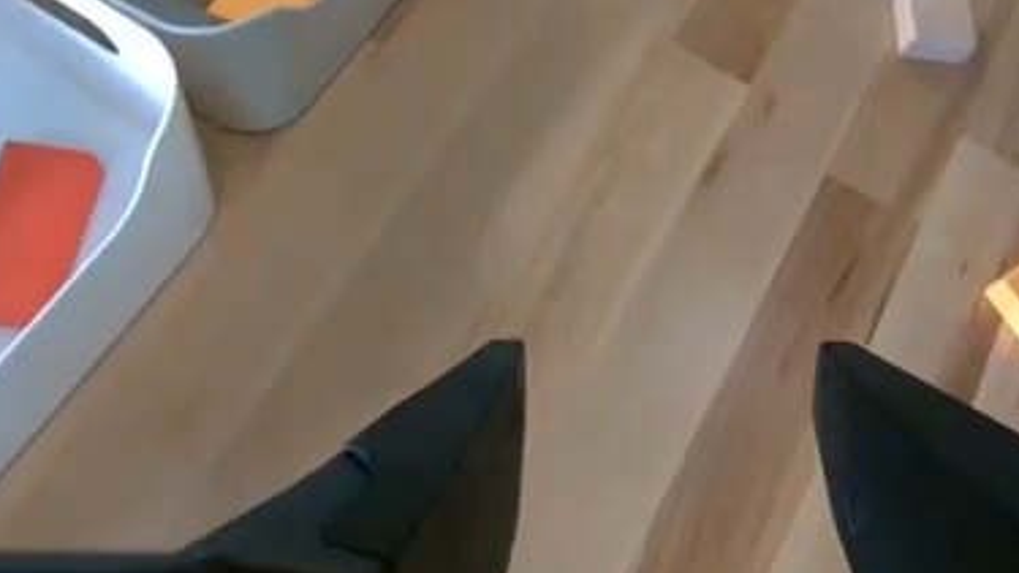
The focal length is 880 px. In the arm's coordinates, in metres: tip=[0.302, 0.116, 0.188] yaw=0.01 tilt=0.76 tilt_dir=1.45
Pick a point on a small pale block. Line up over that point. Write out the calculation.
Small pale block: pixel (933, 6)
Going straight down, the gripper lands at: (560, 526)
Gap right in the image ≈ 0.155 m
Gap up in the image ≈ 0.212 m
Image right, in the arm's axes = (cos(yaw), sin(yaw)) = (cos(0.01), sin(0.01)) = (1.000, 0.010)
Image up, in the arm's axes = (-sin(yaw), cos(yaw)) = (-0.010, 1.000)
Move = gap right × image right + gap up × image up = 0.155 × (1.000, 0.010) + 0.212 × (-0.010, 1.000) = (0.153, 0.214) m
New position = tip + move = (0.302, 0.116) + (0.153, 0.214) = (0.455, 0.330) m
Length of the move = √(0.153² + 0.214²) = 0.263 m
Lined up to begin with (within 0.02 m)? 0.263 ≥ 0.02, so no
